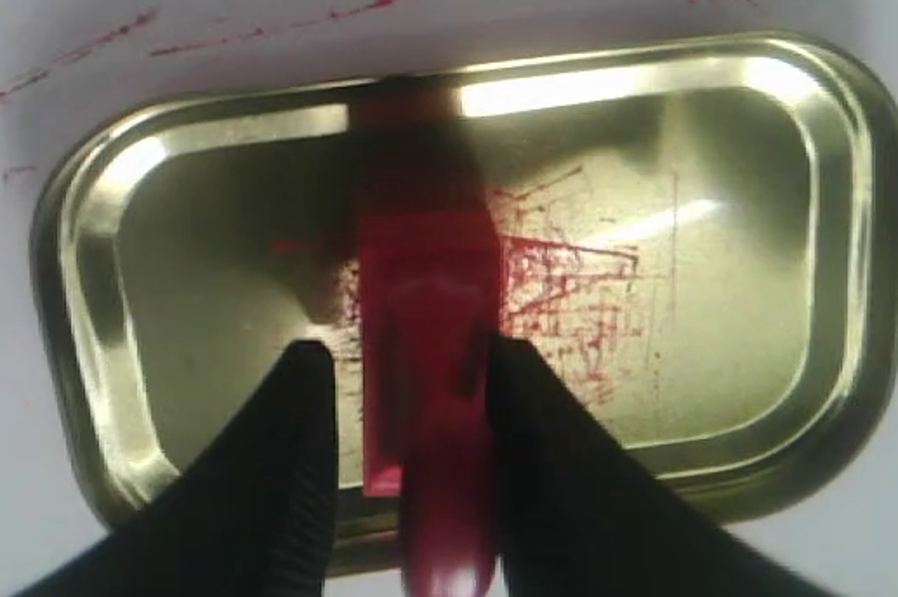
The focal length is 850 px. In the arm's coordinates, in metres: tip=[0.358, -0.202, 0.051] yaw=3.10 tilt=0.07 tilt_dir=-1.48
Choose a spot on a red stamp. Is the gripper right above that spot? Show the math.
Red stamp: at (426, 297)
Where the gripper would land: (409, 400)
Offset right in the picture ~ 0.002 m
Offset up in the picture ~ 0.015 m
Picture right, in the arm's axes = (cos(yaw), sin(yaw)) = (cos(3.10), sin(3.10)) = (-0.999, 0.042)
Picture up, in the arm's axes = (-sin(yaw), cos(yaw)) = (-0.042, -0.999)
Move = offset right * picture right + offset up * picture up = 0.002 * (-0.999, 0.042) + 0.015 * (-0.042, -0.999) = (-0.003, -0.015) m
New position = tip + move = (0.358, -0.202) + (-0.003, -0.015) = (0.355, -0.217) m
Length of the move = sqrt((-0.003)**2 + (-0.015)**2) = 0.015 m
Lined up (within 0.02 m)? 0.015 < 0.02, so yes
